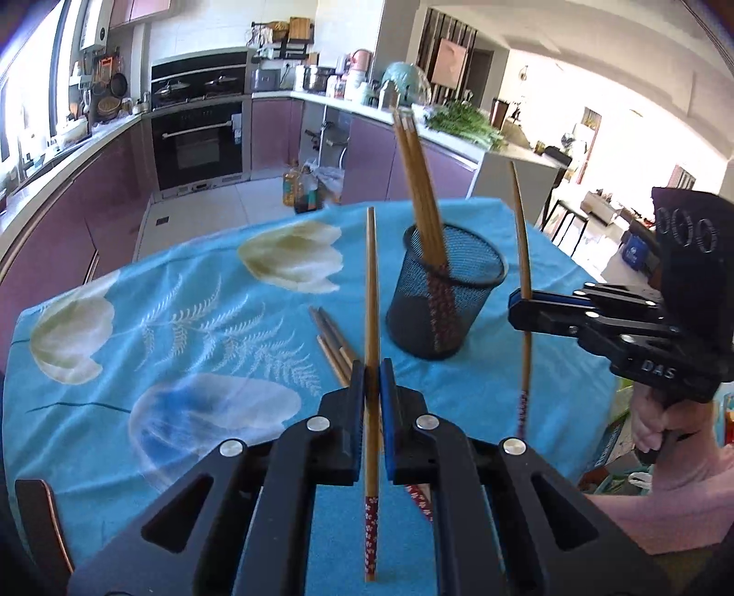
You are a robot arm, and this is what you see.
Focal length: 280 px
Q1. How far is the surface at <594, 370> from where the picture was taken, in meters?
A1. 0.268 meters

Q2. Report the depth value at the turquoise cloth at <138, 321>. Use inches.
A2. 8.4 inches

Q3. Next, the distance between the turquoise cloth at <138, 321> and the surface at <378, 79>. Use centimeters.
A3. 192.6 centimeters

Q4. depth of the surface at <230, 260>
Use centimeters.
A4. 29.2 centimeters

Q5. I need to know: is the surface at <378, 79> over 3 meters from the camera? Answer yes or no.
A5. No

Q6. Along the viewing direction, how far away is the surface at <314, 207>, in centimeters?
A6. 182.6 centimeters

